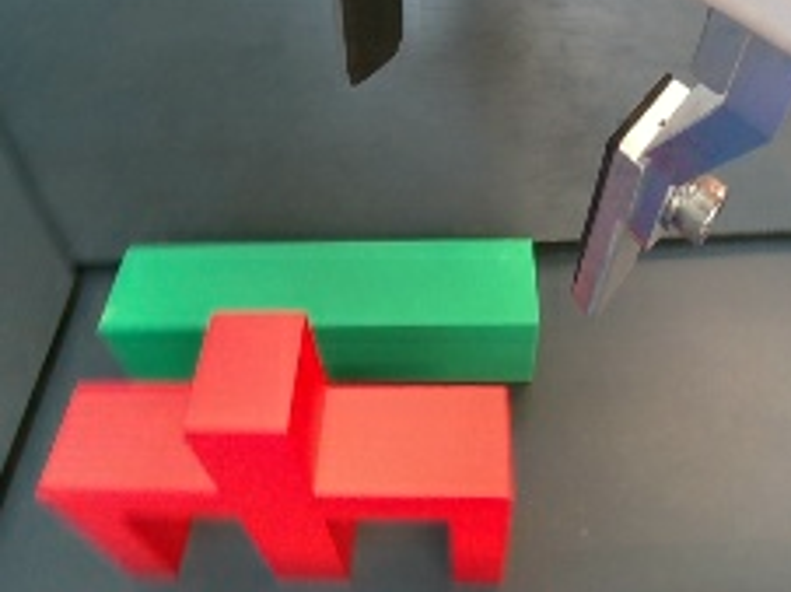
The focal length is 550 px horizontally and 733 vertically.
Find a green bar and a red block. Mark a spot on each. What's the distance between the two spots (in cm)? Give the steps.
Green bar: pixel (379, 310), depth: about 24.6 cm
Red block: pixel (260, 439), depth: about 15.3 cm
Gap across the image: about 3.2 cm
Depth gap = 24.6 - 15.3 = 9.3 cm
Straight-line distance = sqrt(gap across the image^2 + depth gap^2) = sqrt(3.2^2 + 9.3^2) = 9.8 cm
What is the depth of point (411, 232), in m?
0.298
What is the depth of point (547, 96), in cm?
29.1
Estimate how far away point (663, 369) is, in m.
0.267
